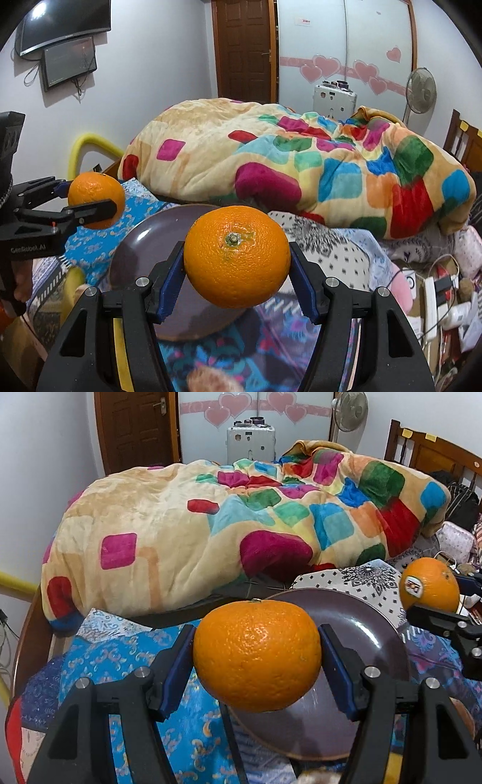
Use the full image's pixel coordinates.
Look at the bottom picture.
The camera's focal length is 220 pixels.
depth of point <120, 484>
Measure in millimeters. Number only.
551

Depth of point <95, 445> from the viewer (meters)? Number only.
1.68

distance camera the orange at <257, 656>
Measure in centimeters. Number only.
9

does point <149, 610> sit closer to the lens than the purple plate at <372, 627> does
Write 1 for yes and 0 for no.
0

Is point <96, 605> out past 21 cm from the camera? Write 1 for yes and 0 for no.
1

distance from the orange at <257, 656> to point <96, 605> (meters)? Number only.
0.47

